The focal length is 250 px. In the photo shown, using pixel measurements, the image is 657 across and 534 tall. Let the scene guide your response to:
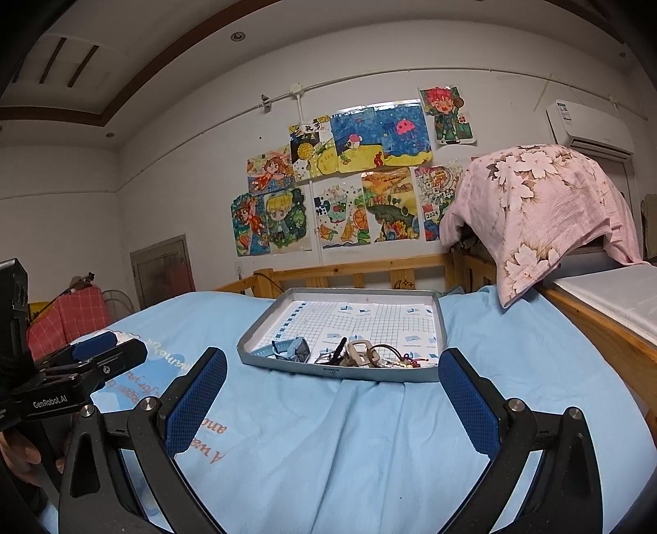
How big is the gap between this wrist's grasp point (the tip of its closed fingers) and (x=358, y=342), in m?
0.28

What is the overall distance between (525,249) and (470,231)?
511 millimetres

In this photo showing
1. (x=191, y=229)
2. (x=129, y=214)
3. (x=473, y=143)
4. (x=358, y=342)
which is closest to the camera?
(x=358, y=342)

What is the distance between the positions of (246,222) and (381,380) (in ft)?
4.38

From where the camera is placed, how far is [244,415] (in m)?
0.29

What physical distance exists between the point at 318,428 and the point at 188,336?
35.9cm

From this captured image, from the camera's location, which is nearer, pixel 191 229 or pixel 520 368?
pixel 520 368

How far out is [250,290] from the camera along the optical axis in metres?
1.40

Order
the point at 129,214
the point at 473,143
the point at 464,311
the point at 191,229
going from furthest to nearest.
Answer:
the point at 129,214, the point at 191,229, the point at 473,143, the point at 464,311

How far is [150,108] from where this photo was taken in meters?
1.42

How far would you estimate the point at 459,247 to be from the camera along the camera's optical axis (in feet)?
3.22

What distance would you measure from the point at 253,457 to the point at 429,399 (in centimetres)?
21.4

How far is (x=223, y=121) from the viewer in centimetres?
136.2

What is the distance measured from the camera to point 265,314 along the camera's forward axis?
20.79 inches

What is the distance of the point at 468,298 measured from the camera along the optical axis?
0.48 metres

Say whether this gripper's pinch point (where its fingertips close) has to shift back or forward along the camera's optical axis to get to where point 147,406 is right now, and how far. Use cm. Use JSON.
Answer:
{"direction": "back", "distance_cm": 7.0}

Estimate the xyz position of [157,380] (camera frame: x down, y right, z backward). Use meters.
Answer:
(0.182, -0.305, -0.340)

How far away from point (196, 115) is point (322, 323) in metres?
1.87

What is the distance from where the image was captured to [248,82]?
125.9cm

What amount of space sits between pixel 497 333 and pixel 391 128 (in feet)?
3.82

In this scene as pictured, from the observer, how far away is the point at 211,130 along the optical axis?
55.09 inches

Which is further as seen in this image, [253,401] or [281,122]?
[281,122]

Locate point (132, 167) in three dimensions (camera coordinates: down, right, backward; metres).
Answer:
(-1.059, -1.909, -1.704)

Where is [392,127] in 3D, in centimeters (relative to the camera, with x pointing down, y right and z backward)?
(-77.4, 32.1, -111.3)

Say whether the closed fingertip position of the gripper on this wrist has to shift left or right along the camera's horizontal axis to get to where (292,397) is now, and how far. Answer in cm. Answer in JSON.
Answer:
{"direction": "left", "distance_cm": 5.6}

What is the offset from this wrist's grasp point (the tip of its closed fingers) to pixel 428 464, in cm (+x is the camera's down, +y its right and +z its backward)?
(12.9, 8.6, -3.6)
